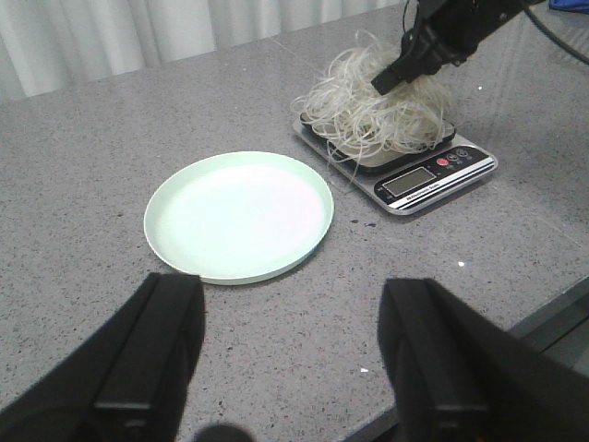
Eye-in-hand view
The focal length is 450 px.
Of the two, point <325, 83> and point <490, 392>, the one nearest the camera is point <490, 392>.
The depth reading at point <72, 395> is 7.3 centimeters.
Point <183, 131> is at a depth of 58.6 centimeters.
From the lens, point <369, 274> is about 40.0 centimeters away.
